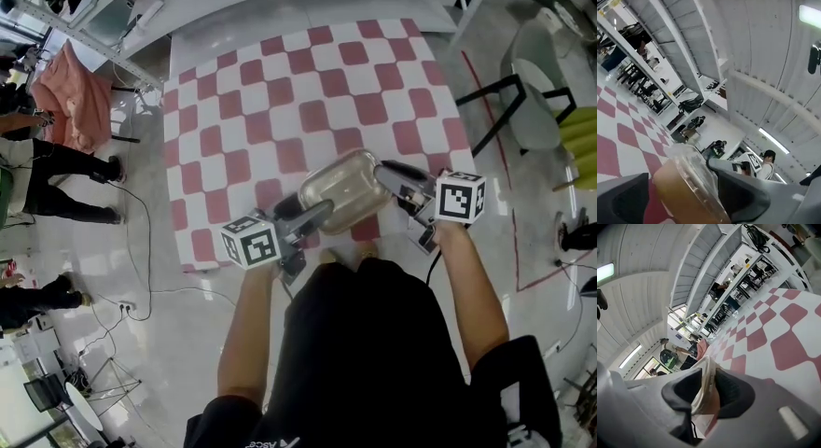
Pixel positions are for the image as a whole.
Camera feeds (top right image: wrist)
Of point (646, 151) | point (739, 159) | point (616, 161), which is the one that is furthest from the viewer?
point (739, 159)

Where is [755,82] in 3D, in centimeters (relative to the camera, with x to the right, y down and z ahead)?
(124.4, -78.6, 247.3)

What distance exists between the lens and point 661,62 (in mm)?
6059

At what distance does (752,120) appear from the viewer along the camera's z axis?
13.398 ft

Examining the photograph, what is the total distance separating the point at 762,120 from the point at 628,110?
399.6cm

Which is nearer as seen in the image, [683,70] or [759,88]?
[683,70]

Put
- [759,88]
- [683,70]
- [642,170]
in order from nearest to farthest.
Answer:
1. [642,170]
2. [683,70]
3. [759,88]

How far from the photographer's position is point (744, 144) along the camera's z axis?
19.383ft

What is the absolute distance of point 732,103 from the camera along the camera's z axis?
3.939m

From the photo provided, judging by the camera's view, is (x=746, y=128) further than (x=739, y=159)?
Yes

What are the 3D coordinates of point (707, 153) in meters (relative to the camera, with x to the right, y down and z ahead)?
(-0.005, 2.268, 4.833)

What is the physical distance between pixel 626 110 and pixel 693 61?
1895 mm

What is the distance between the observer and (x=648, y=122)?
417 millimetres

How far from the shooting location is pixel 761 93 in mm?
2718

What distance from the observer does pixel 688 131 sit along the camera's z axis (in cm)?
509.4

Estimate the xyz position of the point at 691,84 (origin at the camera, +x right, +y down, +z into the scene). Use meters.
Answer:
(-0.317, -0.509, 1.698)

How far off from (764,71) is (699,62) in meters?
1.556

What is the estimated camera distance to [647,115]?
491 mm

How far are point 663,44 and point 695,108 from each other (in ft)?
3.546

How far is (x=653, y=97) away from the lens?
354.1 cm

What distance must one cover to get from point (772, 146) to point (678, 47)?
16.578ft

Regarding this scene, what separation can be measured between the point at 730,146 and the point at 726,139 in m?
0.456

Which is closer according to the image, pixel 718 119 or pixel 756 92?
pixel 756 92
